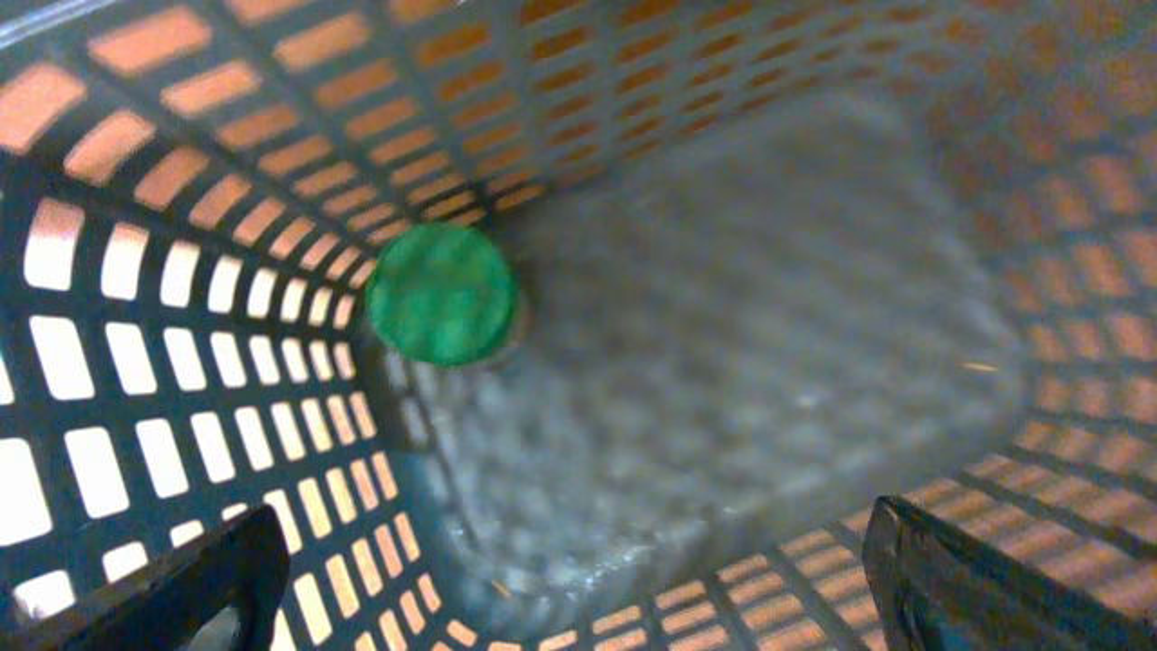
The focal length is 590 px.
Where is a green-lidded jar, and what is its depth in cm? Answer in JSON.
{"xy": [443, 297], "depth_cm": 26.8}
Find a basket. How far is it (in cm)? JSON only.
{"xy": [239, 134], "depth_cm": 20.5}
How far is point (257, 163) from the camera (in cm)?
22.2
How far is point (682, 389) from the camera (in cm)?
34.2
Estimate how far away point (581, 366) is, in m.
0.346
